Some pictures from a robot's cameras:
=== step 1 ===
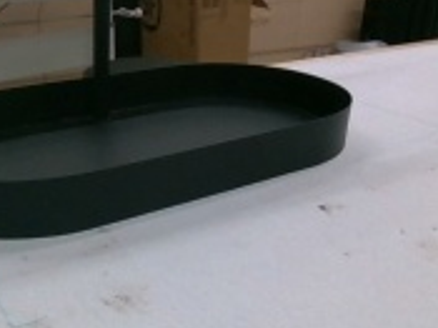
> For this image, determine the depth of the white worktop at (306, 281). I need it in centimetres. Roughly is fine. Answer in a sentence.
It's about 23cm away.
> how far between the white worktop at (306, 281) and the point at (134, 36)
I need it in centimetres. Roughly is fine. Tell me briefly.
About 263cm.
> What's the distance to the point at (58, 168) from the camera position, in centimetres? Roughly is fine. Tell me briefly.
About 32cm from the camera.
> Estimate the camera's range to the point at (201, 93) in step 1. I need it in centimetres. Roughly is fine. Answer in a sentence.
That's 45cm.
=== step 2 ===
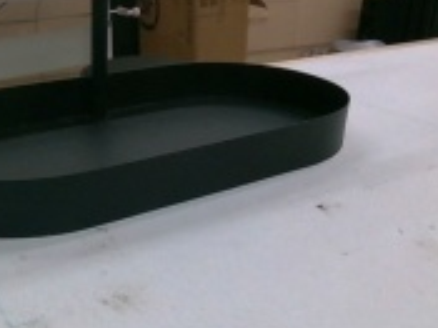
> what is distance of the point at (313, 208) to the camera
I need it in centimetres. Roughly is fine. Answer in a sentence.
It's 29cm away.
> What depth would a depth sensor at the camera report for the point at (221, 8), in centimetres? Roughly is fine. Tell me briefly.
Maybe 242cm.
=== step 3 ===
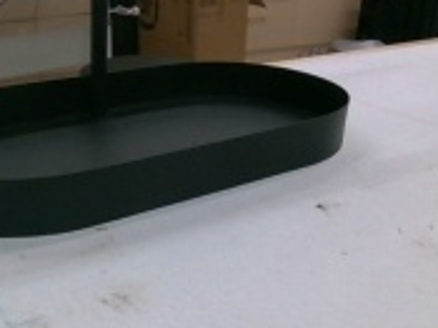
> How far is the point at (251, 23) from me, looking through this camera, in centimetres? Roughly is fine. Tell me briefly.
300cm or so.
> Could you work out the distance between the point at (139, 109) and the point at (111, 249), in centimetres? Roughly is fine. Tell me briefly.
About 19cm, straight-line.
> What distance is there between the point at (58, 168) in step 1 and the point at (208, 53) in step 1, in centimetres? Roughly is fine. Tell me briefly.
Just about 222cm.
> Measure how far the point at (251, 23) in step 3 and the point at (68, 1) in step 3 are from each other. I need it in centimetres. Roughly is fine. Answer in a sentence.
My estimate is 124cm.
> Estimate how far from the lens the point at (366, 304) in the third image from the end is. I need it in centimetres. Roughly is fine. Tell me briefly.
22cm or so.
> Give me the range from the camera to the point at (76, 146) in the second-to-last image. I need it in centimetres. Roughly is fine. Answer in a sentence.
It's 35cm away.
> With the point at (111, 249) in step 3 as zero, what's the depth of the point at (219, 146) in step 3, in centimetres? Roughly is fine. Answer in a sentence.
The point at (219, 146) in step 3 is 5cm farther back.
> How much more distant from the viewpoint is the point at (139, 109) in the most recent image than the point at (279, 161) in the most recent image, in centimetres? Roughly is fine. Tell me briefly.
9cm behind.
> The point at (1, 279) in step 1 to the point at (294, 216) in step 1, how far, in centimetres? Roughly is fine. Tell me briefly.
Close to 15cm.
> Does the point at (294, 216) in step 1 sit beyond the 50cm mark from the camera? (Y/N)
N
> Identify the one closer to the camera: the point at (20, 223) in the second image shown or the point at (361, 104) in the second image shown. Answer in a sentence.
The point at (20, 223) in the second image shown sits closer.
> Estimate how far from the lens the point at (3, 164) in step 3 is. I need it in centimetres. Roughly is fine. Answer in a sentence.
The camera is 32cm from the point at (3, 164) in step 3.
